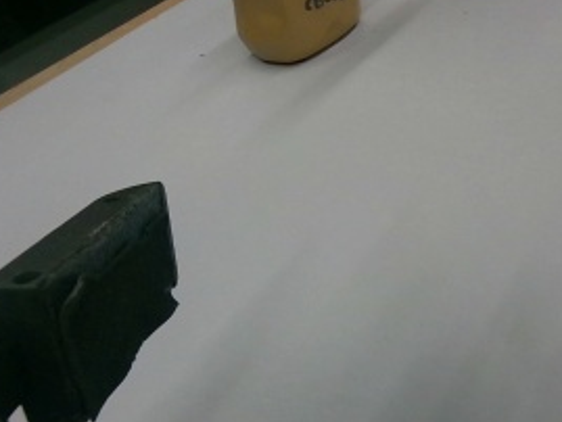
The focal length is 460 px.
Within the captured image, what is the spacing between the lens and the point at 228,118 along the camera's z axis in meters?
0.274

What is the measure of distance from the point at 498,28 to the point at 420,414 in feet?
0.764

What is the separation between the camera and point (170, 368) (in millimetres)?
163

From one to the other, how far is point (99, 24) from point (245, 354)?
178.2cm

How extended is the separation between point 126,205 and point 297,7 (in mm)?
221

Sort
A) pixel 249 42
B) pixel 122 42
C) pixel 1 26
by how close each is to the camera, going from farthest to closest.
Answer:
1. pixel 1 26
2. pixel 122 42
3. pixel 249 42

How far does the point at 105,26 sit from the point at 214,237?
1.726 m

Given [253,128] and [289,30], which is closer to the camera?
[253,128]

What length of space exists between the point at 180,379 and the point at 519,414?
0.107 meters

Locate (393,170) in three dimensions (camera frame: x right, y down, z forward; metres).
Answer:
(0.050, -0.018, 0.198)

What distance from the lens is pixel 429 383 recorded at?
128 mm

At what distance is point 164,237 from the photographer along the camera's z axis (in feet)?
0.317

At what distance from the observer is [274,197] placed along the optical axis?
0.691 ft

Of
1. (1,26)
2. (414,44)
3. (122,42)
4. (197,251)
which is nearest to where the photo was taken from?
(197,251)

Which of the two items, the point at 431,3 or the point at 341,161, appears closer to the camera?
the point at 341,161

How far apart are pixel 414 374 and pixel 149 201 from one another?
9.1 centimetres

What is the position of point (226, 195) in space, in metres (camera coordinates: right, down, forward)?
(-0.025, -0.007, 0.222)

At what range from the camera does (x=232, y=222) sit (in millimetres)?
207

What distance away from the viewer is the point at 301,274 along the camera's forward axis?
17.4 centimetres

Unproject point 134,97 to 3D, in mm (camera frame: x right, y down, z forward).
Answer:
(-100, -79, 335)

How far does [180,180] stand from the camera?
0.799ft

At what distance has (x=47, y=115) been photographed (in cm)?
35.6

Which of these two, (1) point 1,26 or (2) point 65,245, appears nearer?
(2) point 65,245
